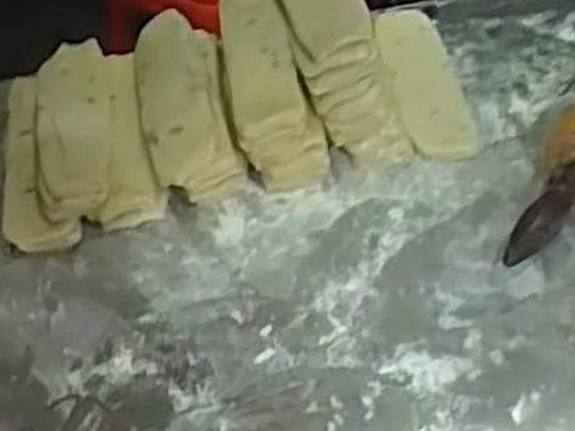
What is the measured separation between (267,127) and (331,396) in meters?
0.208

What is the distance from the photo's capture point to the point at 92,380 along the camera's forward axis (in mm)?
641

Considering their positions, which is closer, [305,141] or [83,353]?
[83,353]

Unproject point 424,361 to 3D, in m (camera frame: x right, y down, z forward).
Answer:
(0.091, 0.098, 0.640)

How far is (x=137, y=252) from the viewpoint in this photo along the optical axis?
72.4cm

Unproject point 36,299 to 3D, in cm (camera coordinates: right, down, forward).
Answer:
(-18.6, 6.2, 69.4)

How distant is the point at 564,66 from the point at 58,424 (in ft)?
1.764

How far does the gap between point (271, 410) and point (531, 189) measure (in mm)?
278

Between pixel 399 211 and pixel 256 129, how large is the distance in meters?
0.130

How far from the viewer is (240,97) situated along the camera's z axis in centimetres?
74.6

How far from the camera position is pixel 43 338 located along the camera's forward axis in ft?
2.184

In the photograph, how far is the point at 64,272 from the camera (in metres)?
0.710

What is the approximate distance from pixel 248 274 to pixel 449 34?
0.353 m

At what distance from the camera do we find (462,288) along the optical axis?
68.2 cm

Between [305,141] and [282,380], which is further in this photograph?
[305,141]

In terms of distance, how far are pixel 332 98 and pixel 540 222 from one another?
17.8cm

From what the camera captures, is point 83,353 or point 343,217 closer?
point 83,353

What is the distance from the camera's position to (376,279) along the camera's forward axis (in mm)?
690

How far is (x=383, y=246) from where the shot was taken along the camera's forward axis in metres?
0.716

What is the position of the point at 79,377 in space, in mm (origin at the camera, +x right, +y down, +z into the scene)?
(-142, 111, 640)

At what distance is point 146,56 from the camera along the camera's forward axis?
2.676 ft
